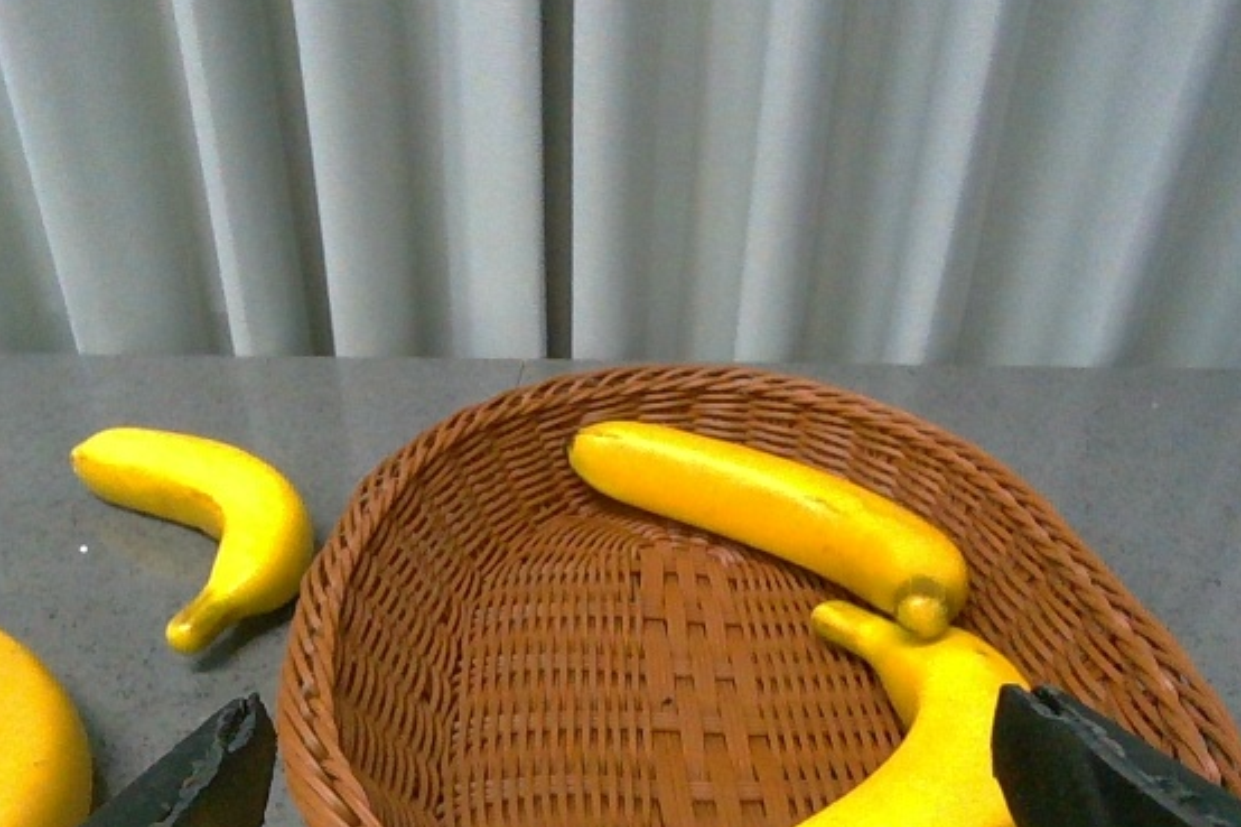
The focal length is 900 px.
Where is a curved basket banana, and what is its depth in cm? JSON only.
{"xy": [794, 512], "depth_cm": 35.8}
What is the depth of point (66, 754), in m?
0.271
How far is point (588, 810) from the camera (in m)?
0.270
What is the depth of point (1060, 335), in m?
0.617
